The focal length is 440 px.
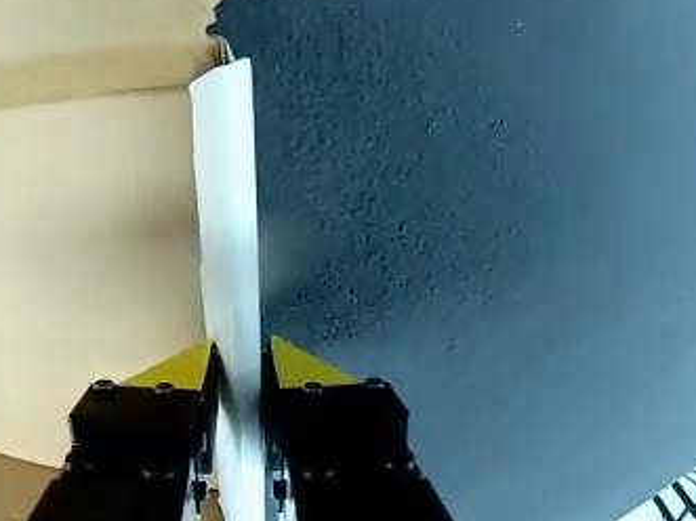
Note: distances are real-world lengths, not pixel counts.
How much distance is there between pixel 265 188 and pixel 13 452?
15.0cm

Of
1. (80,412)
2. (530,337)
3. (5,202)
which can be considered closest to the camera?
(80,412)

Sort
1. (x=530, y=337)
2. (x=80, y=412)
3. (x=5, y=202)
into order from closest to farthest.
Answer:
1. (x=80, y=412)
2. (x=5, y=202)
3. (x=530, y=337)

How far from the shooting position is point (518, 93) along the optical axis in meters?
0.11

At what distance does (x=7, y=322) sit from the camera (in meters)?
0.11

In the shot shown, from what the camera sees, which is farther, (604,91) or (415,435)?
(415,435)

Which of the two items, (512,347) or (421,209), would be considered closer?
(421,209)

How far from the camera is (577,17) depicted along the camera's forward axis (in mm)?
107

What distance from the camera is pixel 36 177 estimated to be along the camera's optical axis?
97mm

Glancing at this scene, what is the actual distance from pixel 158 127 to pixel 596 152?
130 millimetres

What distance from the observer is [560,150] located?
12.1 centimetres

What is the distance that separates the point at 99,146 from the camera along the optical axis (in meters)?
0.10

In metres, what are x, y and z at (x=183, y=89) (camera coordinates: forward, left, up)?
(0.097, 0.039, 0.042)

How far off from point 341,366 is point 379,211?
50 mm

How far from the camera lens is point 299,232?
0.12 meters

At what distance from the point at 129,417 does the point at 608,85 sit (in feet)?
0.51

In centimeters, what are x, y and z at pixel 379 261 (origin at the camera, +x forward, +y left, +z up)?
(12.4, -0.9, 0.0)

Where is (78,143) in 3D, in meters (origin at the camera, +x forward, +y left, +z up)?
(0.097, 0.069, 0.029)

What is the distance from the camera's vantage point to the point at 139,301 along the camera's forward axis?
0.12 metres

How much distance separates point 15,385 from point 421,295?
141 mm

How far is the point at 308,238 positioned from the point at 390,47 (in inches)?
2.14

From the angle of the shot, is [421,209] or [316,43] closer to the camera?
[316,43]

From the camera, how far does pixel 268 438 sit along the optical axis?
0.307 ft
